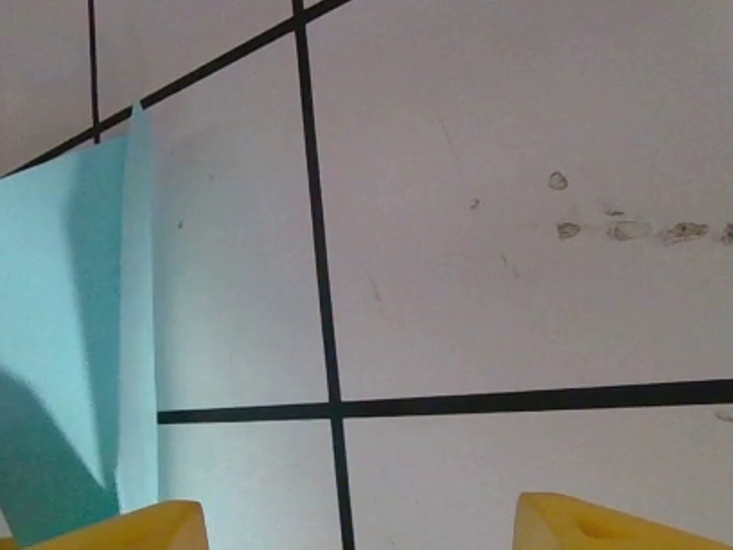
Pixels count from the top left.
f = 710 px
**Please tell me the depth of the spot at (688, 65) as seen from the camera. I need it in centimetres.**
It's roughly 12.4 centimetres from the lens.

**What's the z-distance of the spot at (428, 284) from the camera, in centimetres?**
15.6 centimetres from the camera.

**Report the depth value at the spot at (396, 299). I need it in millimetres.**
Estimated at 161 millimetres.

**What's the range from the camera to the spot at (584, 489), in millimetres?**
133 millimetres.

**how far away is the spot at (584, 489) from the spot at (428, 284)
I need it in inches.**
Roughly 2.0 inches in a straight line.

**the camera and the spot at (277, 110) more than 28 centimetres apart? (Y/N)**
N

